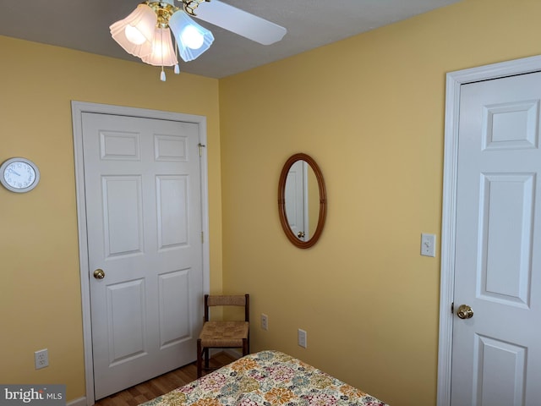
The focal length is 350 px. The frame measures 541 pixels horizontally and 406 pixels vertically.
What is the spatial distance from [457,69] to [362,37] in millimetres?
616

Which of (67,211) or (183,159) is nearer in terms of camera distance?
(67,211)

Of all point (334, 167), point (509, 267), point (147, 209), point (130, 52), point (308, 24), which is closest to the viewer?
point (130, 52)

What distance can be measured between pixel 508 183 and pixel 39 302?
2770mm

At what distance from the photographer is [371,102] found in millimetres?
2098

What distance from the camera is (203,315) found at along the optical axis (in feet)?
10.4

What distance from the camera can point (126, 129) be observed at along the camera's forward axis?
263 centimetres

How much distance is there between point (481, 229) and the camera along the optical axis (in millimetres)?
1722

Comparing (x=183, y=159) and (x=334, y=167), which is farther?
(x=183, y=159)

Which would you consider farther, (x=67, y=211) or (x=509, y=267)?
(x=67, y=211)

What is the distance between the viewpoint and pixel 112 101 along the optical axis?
2.55m

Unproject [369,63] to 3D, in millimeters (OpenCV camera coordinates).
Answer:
(585, -824, 2088)

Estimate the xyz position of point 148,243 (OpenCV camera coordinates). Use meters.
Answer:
(-0.96, 0.32, 2.79)

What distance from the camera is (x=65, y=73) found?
92.0 inches

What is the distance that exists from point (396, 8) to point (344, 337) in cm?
194

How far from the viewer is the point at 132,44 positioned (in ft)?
4.00

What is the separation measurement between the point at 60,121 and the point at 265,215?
1.56 meters

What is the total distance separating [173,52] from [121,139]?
1476mm

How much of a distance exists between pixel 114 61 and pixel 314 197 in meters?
1.72

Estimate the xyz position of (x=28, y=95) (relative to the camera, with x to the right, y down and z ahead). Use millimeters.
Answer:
(-1510, -672, 2209)

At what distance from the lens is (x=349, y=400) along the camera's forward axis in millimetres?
1473

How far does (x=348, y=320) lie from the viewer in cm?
228

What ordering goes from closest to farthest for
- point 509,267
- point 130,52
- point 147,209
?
point 130,52, point 509,267, point 147,209
